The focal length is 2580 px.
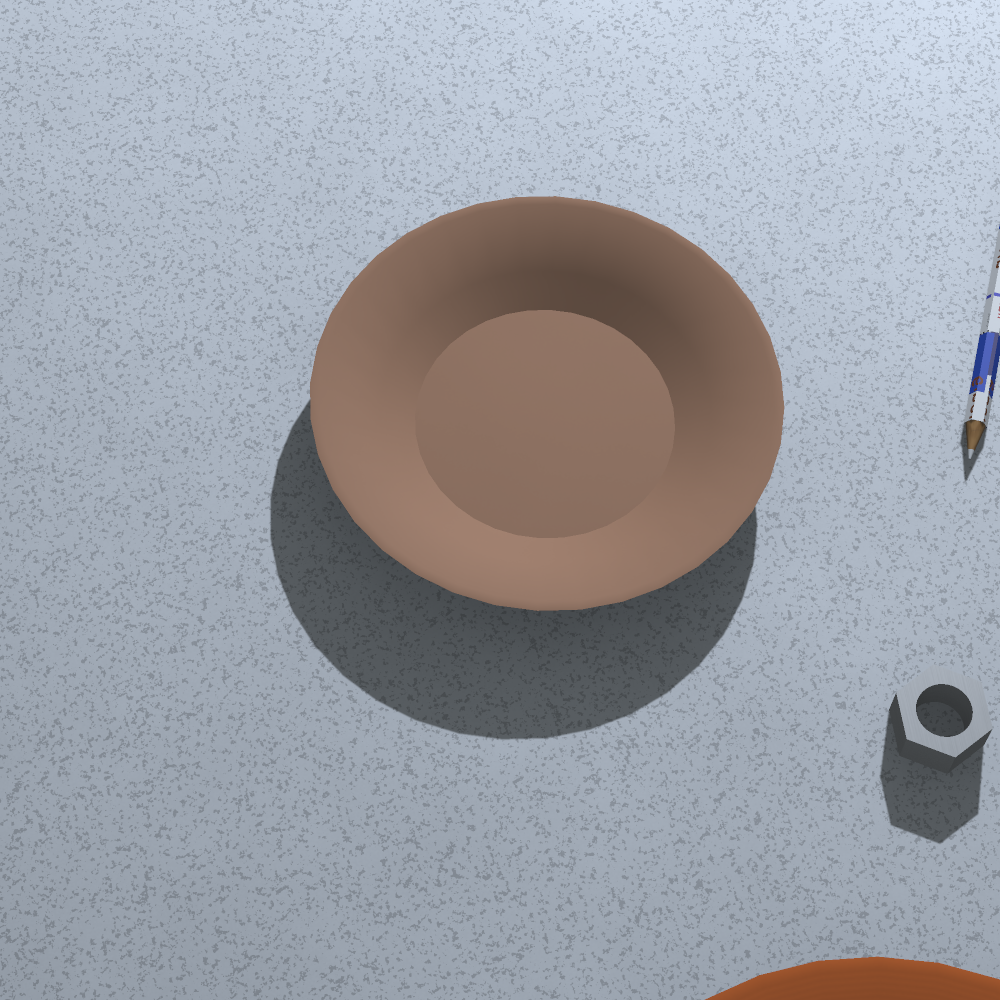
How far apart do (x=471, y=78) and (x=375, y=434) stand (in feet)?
0.48

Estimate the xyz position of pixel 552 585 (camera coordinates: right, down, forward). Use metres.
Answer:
(0.016, 0.025, 0.765)

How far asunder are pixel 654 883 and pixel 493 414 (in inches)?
6.22

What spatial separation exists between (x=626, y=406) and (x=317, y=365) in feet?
0.32

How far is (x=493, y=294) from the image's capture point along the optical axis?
32.33 inches

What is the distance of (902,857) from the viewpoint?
74.7cm

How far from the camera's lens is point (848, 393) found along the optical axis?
0.82 meters

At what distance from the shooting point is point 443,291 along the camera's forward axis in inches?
32.16

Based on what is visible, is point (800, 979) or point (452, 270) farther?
point (452, 270)

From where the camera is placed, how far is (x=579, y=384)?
2.661 ft

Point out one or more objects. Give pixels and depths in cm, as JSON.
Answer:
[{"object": "plate", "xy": [546, 403], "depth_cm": 80.8}]

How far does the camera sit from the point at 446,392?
0.81 metres

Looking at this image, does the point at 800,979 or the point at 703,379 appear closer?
the point at 800,979

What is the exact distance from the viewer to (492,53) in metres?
0.87

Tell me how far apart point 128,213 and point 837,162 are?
0.23 meters

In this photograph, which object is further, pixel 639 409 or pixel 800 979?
pixel 639 409

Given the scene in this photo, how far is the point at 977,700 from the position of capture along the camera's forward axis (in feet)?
2.48

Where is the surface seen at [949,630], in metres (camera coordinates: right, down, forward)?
(0.136, 0.039, 0.780)
